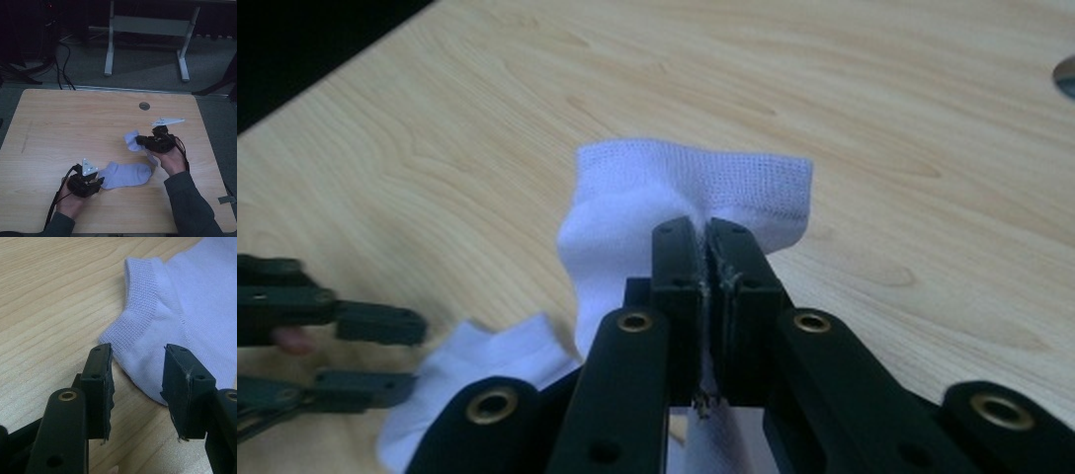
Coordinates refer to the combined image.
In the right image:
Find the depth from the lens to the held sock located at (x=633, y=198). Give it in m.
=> 0.108 meters
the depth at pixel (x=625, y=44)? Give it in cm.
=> 34.5 centimeters
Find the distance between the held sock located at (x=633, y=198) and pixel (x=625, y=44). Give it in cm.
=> 27.9 centimeters
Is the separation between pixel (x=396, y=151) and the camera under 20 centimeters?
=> no
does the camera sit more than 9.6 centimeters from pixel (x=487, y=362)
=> yes
